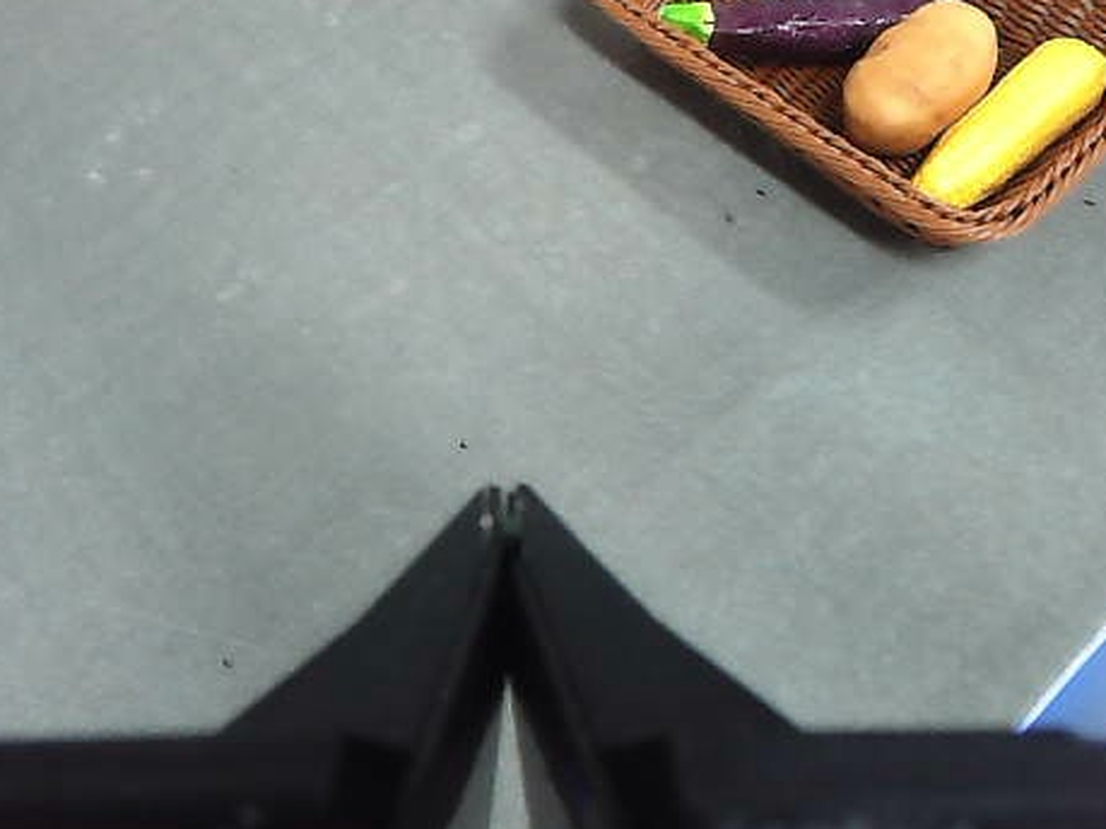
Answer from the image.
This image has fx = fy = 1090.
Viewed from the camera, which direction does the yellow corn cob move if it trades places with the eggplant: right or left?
left

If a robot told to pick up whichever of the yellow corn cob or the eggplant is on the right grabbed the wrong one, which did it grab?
the eggplant

